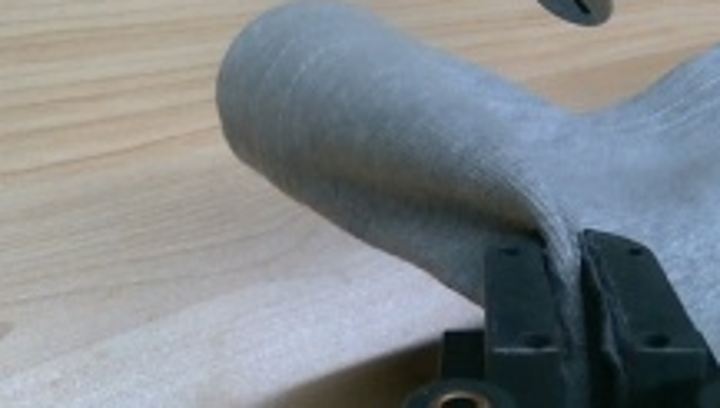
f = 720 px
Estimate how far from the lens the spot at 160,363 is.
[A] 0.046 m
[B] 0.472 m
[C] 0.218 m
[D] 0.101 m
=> C
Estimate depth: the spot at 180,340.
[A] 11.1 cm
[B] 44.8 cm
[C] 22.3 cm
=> C
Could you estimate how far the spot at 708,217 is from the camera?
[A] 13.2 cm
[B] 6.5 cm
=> A
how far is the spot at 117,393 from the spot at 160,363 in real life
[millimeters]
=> 14 mm
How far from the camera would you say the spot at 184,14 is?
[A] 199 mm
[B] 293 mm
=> B
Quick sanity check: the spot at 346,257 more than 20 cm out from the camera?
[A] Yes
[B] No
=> A
